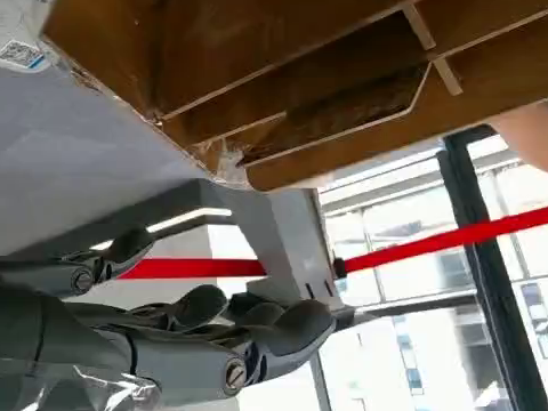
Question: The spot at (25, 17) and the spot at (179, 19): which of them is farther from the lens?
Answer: The spot at (25, 17) is further away.

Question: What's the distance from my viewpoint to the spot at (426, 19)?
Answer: Roughly 17.4 centimetres from the viewpoint.

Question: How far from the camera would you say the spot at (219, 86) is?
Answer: That's 18.5 centimetres.

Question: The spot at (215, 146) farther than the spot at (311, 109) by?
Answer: Around 3.1 centimetres, I think.

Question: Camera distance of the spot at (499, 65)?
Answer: Roughly 19.1 centimetres from the viewpoint.

